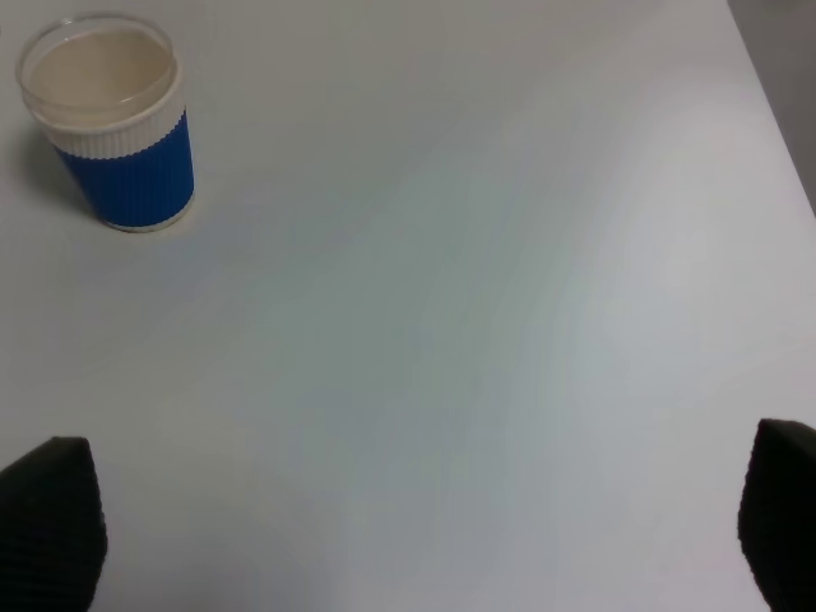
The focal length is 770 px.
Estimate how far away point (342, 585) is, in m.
0.324
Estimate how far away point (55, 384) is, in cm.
37.5
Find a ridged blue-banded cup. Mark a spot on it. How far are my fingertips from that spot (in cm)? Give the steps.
Where the fingertips would meet: at (435, 508), depth ≈ 12.0 cm
Ridged blue-banded cup: at (100, 73), depth ≈ 38.4 cm
Forward = object depth - fingertip depth = 38.4 - 12.0 = 26.4 cm
Right of the fingertips ≈ -15.6 cm
Down from the fingertips ≈ -14.8 cm
Straight-line distance = sqrt(forward^2 + right^2 + down^2) = sqrt(26.4^2 + (-15.6)^2 + (-14.8)^2) = 34.0 cm
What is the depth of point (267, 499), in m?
0.345
